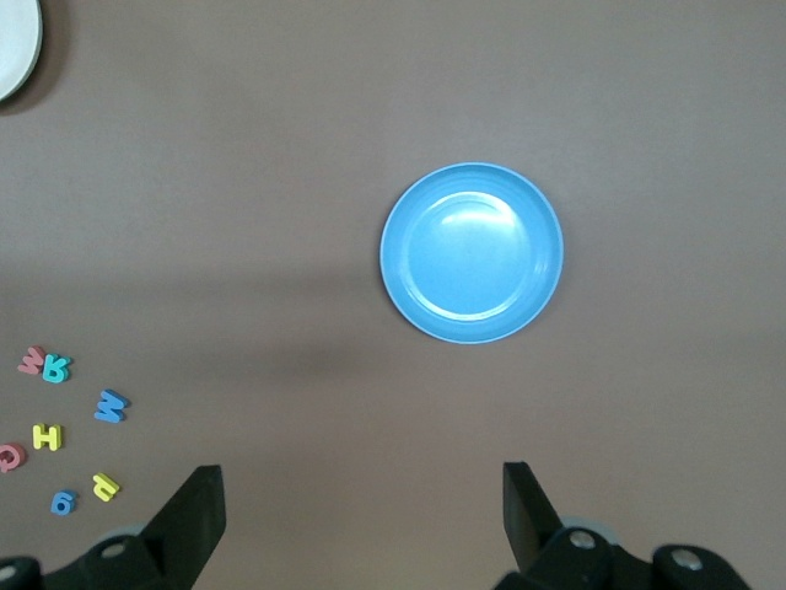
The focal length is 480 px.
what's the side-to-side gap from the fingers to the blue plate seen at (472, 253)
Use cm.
Right by 10.0 centimeters

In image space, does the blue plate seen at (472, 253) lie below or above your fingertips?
Above

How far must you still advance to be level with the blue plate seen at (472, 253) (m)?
0.378 meters

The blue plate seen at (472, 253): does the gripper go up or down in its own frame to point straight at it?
Up

